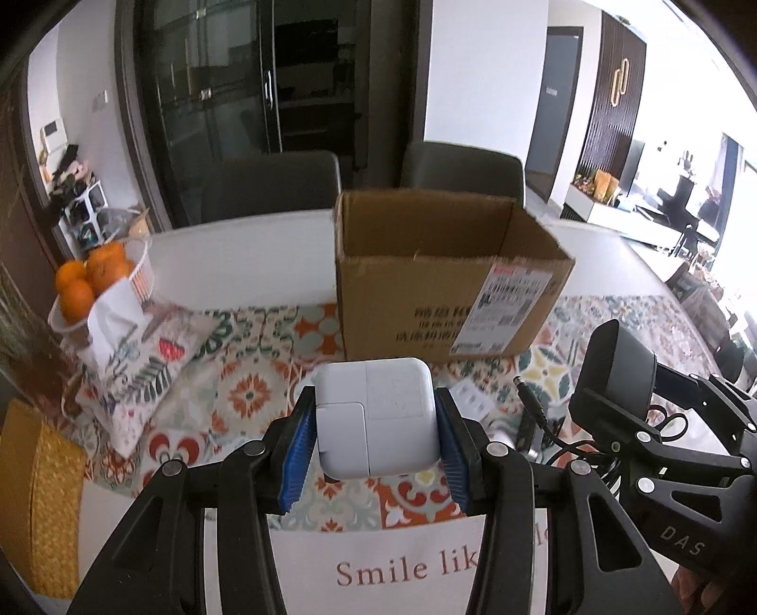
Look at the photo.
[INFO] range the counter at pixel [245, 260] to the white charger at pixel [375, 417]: 47.4cm
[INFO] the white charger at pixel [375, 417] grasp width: 4.2cm
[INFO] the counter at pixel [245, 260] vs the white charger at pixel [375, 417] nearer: the white charger
